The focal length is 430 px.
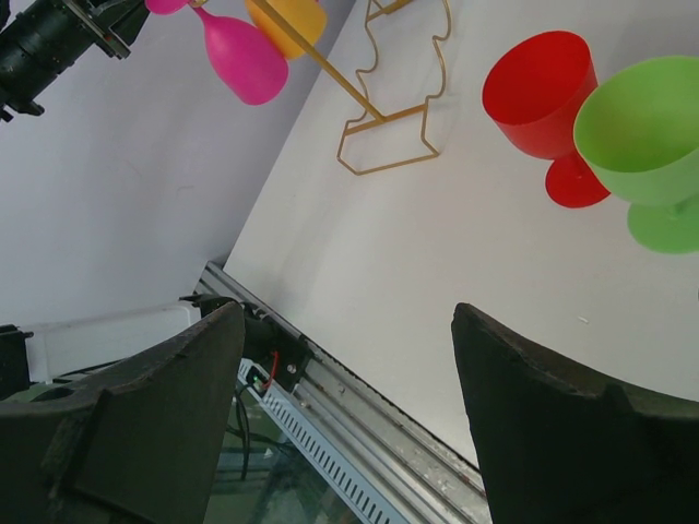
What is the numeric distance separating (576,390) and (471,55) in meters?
0.638

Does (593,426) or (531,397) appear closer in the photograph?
(593,426)

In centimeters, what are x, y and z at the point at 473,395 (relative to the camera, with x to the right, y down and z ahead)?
(3.5, 3.9, 12.4)

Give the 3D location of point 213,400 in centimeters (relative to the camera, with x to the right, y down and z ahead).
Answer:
(-3.7, 3.7, 11.3)

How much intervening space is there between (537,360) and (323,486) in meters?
0.538

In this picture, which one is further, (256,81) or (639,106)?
(256,81)

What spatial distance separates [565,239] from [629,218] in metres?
0.060

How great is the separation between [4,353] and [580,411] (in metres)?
0.516

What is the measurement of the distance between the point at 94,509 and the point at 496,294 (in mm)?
451

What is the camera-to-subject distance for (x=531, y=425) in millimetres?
85

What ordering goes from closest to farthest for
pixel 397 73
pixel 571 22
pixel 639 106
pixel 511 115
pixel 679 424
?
1. pixel 679 424
2. pixel 639 106
3. pixel 511 115
4. pixel 571 22
5. pixel 397 73

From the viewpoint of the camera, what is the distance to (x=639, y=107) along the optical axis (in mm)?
301

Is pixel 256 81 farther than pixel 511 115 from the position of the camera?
Yes

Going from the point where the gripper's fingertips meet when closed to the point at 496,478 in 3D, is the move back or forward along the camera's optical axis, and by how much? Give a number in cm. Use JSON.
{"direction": "back", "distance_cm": 4.4}

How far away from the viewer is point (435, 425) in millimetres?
468

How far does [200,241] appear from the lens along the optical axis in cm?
89.1

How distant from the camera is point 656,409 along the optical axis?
60 mm

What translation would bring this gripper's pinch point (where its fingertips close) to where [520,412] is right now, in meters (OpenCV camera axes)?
(0.037, 0.015, -0.059)

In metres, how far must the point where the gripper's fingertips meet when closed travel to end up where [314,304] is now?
0.515

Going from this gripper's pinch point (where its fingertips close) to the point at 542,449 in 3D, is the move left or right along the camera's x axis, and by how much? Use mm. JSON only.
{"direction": "right", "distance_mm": 38}

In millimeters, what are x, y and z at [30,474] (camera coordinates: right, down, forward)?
(-41, 27, 53)

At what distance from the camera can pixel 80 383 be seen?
8.2 centimetres

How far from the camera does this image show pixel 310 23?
548 mm

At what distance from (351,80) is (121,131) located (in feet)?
1.370

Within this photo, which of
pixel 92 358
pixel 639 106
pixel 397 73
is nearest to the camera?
pixel 639 106

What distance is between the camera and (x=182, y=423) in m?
0.093

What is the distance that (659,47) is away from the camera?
44.0 cm
